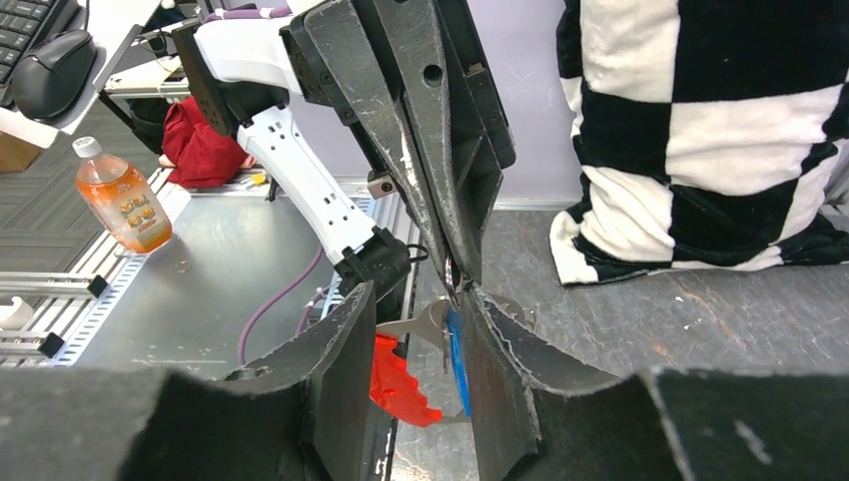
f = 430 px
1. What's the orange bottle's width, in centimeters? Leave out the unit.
8.9
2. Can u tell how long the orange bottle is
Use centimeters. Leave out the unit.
19.8
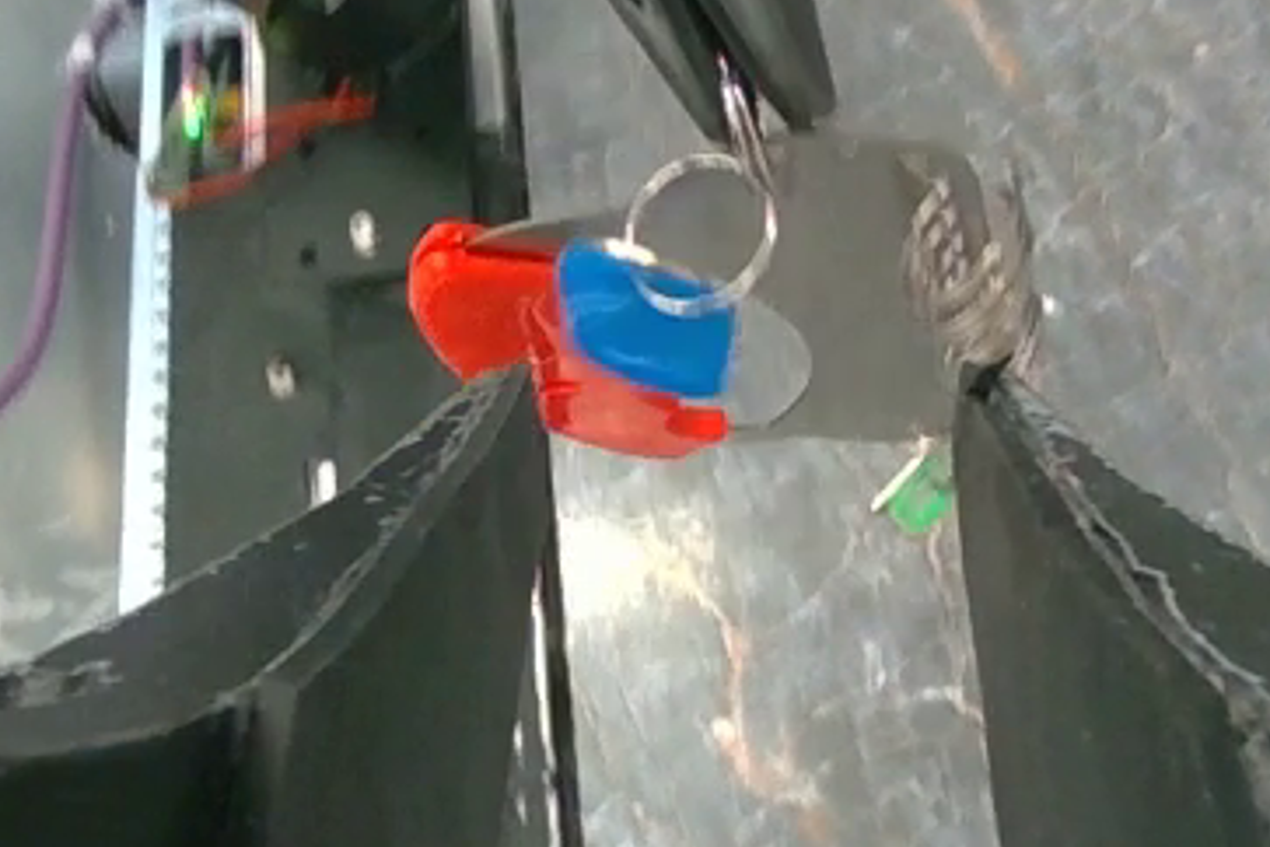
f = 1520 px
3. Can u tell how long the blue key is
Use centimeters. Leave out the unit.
2.2
